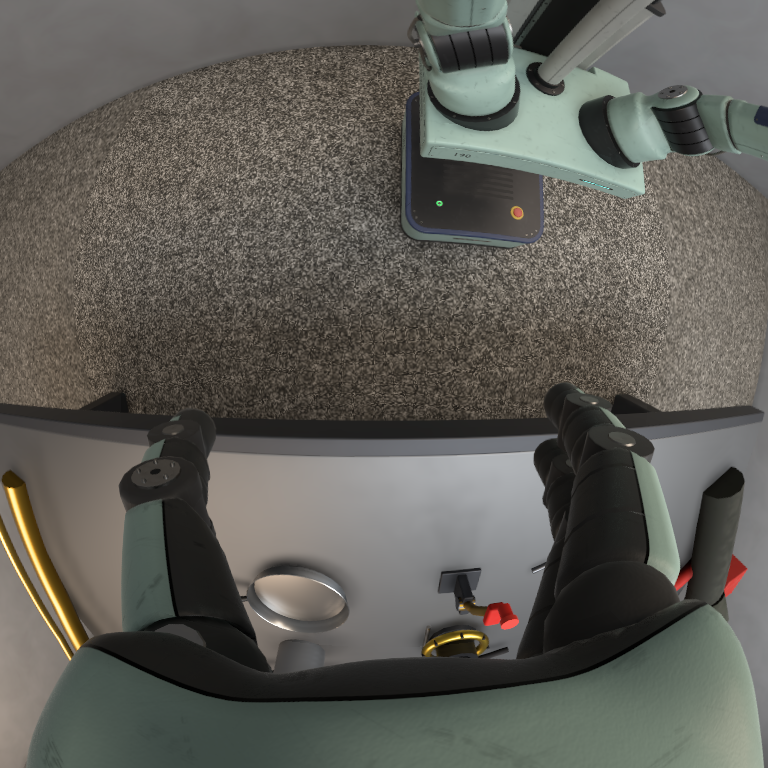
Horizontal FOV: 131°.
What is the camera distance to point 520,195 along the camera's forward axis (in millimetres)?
944

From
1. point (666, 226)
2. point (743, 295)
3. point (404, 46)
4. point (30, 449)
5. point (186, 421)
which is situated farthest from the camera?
point (743, 295)

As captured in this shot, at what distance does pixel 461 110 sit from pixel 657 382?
5.859ft

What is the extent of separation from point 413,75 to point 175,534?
1.660m

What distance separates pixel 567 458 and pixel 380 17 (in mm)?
1605

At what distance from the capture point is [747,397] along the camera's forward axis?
1523 mm

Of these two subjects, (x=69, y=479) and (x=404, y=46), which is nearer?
(x=69, y=479)

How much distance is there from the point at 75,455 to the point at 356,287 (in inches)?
44.04

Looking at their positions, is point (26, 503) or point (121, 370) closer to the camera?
point (26, 503)

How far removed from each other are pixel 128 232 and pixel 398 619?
73.42 inches

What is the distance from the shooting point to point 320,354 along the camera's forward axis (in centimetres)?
133.9

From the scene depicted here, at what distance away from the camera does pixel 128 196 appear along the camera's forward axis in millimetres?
1080

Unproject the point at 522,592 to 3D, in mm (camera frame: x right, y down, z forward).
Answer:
(386, 582, 755)

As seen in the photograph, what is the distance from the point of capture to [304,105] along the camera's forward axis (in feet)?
3.385

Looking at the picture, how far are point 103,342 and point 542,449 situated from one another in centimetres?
188.2

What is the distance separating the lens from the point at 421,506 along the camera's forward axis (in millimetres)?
646

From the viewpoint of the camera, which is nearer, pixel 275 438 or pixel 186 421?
pixel 186 421

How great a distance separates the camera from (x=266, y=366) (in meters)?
1.344

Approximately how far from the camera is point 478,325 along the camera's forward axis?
1.328 m

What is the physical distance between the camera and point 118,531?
0.663m

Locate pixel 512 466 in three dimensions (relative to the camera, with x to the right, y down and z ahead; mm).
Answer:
(259, 166, 629)

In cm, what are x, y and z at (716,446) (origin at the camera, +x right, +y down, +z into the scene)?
(104.1, 19.6, 66.7)

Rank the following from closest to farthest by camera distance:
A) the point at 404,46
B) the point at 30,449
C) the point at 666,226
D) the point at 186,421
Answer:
the point at 186,421 < the point at 30,449 < the point at 404,46 < the point at 666,226
